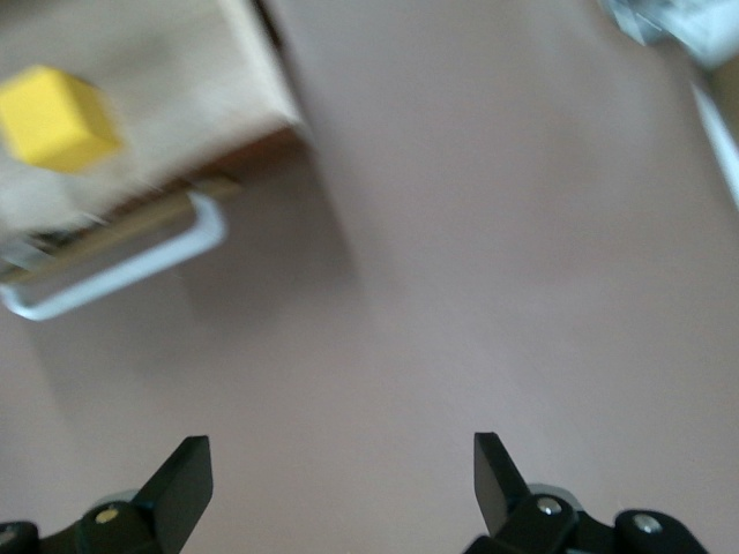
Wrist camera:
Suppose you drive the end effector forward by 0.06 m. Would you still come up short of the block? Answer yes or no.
Yes.
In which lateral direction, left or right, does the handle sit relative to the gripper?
Left.
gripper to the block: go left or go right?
Left.
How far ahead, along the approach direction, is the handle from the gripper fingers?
0.162 m.
